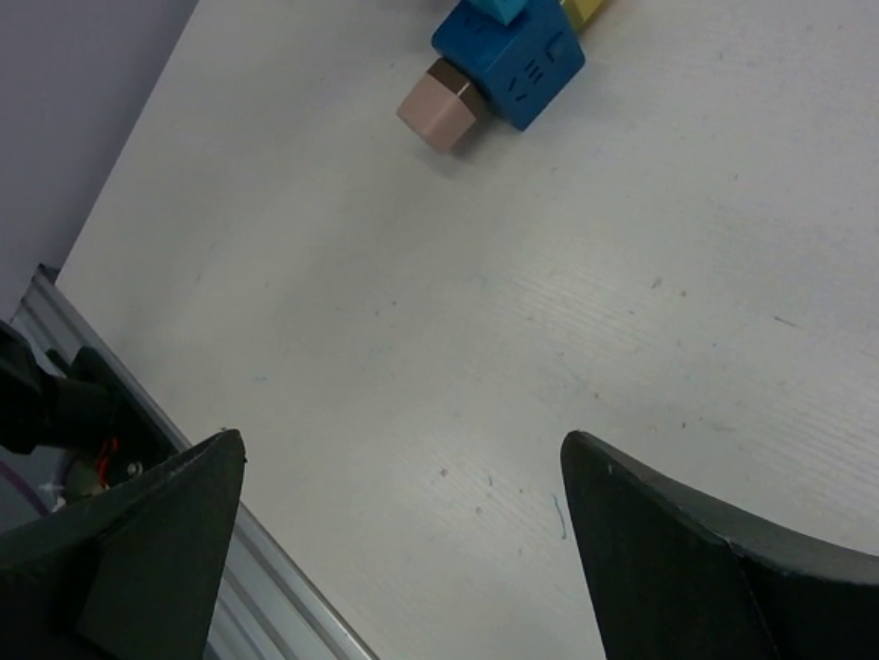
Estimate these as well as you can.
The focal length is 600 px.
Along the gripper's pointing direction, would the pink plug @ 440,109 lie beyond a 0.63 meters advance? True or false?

False

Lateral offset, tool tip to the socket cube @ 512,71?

Looks like 0.063 meters right.

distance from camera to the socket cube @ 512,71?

Roughly 0.349 meters.

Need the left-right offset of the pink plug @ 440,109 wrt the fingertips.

That's 0.021 meters right.

